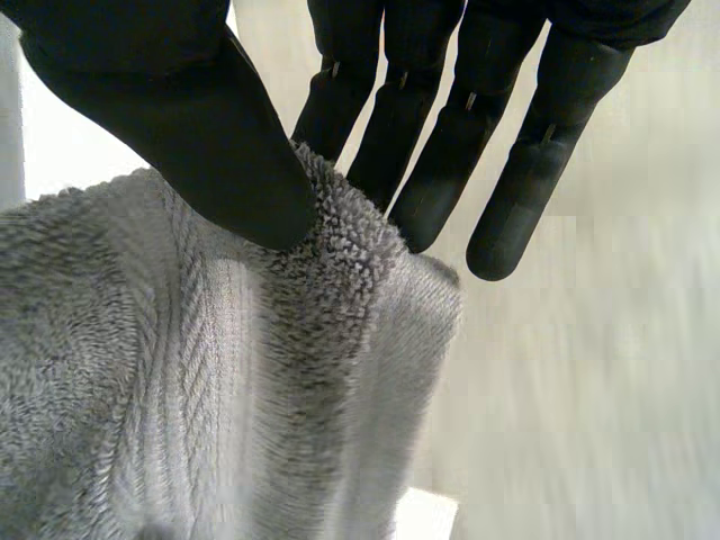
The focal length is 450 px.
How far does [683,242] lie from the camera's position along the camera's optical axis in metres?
0.538

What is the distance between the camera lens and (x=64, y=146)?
0.295 meters

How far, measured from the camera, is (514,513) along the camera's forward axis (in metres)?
0.501

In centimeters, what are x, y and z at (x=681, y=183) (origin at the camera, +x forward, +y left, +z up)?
(55.8, -41.3, 10.5)

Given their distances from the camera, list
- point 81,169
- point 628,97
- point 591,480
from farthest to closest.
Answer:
point 628,97, point 591,480, point 81,169

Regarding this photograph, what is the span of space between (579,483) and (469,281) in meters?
0.263

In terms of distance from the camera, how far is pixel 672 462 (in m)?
0.479

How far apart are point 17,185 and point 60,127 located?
6.5cm

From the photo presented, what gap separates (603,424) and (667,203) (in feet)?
0.947

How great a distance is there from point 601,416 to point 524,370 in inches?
3.76

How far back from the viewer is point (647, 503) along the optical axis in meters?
0.475

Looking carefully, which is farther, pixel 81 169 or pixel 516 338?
pixel 516 338

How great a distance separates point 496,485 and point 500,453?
35mm

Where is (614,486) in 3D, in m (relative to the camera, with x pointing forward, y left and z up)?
(0.485, -0.286, -0.244)

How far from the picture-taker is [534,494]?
0.501 m

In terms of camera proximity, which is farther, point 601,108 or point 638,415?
point 601,108

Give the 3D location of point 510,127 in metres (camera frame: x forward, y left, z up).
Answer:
(0.631, -0.220, 0.198)

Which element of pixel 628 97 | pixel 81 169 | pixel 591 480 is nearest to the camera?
pixel 81 169

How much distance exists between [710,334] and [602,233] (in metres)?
0.163

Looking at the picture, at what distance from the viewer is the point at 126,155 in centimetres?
35.8

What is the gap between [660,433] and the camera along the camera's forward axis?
489mm

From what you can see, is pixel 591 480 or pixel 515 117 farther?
pixel 515 117

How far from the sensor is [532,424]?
0.522 m
